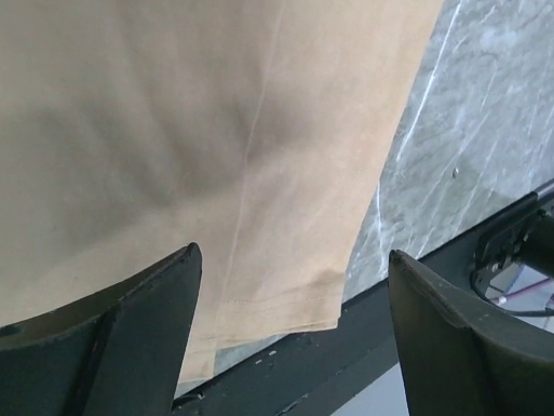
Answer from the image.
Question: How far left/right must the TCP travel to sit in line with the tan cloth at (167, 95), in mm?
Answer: 49 mm to the left.

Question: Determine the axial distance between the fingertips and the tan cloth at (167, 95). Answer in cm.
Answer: 5.5 cm.

